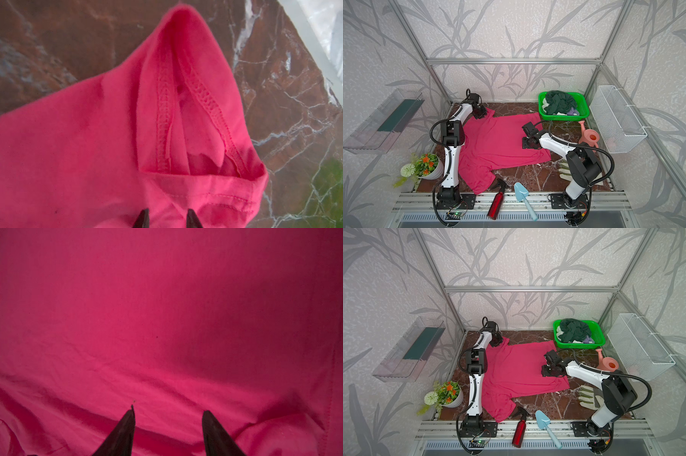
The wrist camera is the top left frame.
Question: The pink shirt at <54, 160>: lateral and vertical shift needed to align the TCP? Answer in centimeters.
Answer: left 5.3 centimeters, then up 4.2 centimeters

